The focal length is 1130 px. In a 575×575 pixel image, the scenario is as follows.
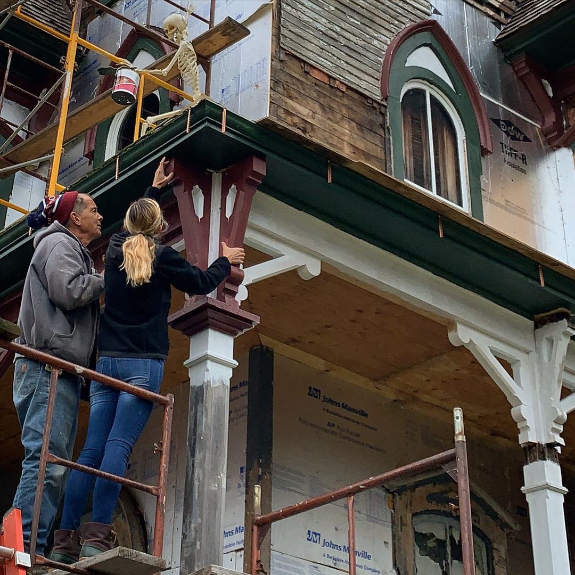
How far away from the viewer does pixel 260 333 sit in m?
11.1

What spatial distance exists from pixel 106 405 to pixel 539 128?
24.4 ft

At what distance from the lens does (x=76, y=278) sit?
710 cm

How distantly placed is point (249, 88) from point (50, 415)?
4.33m

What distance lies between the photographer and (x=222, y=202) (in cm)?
867

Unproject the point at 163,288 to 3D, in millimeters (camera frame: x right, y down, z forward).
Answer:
(-821, 9, 7445)

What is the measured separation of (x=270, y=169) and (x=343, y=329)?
2.56 meters

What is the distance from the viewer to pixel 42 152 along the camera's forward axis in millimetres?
11570

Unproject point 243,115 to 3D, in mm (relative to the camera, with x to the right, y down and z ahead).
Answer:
(-380, -1490, 9758)

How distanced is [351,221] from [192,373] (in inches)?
85.8

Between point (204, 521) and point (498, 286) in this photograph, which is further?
point (498, 286)

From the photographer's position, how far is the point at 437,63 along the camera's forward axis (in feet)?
39.3

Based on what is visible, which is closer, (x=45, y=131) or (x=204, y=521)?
(x=204, y=521)

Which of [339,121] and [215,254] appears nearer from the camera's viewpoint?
[215,254]

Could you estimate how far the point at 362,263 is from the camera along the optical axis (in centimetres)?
968

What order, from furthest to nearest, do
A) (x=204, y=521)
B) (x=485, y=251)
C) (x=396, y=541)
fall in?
(x=396, y=541), (x=485, y=251), (x=204, y=521)

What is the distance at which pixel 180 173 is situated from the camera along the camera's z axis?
8.63m

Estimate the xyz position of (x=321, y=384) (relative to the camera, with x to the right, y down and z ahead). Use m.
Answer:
(0.36, 1.01, 11.70)

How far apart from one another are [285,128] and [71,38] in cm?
318

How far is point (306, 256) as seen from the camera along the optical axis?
9234 mm

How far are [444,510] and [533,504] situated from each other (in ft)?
7.85

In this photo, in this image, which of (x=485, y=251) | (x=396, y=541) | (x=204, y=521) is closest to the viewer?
(x=204, y=521)

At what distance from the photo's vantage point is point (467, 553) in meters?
6.97
